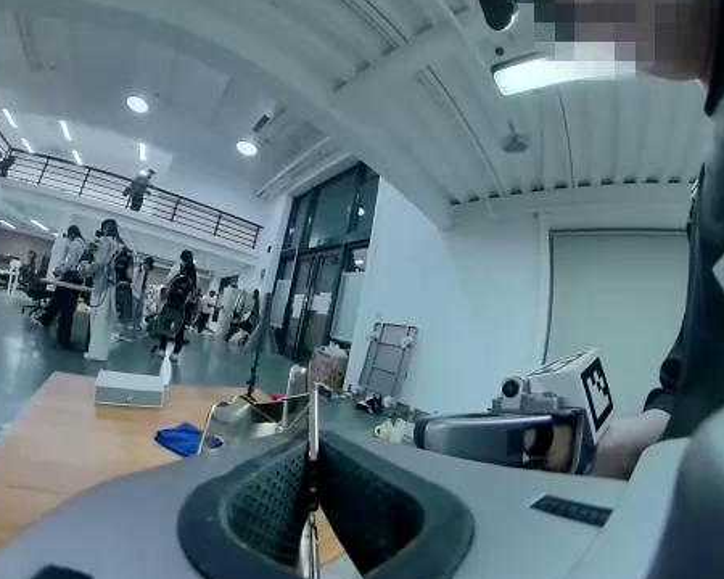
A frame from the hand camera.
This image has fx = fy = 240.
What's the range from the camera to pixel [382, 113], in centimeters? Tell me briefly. The depth of pixel [382, 113] is 173.9 centimeters.
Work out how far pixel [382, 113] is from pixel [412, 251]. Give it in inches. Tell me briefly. Going straight from pixel [382, 113] to pixel [412, 251] covers 72.2 inches.
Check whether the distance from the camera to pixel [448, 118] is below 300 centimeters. Yes
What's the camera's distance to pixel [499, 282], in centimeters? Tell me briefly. The distance between the lens and pixel [499, 282] is 248.6 centimeters.
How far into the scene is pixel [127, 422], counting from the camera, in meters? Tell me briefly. Pixel [127, 422] is at a depth of 0.448 meters.
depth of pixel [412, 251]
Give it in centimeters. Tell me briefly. The camera is separated from pixel [412, 251] by 327.6 centimeters.
